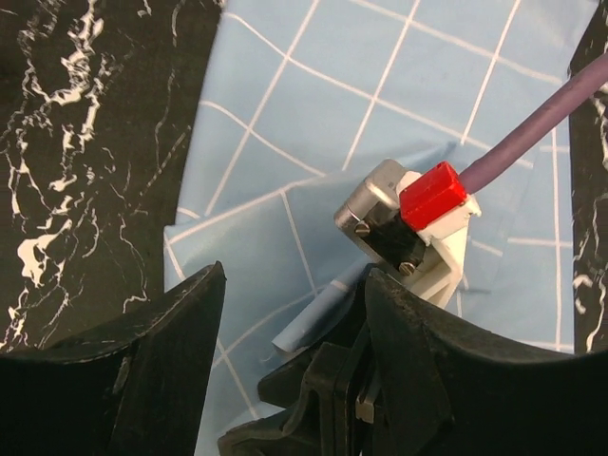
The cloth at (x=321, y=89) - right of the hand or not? yes
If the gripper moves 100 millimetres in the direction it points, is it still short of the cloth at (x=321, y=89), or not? yes
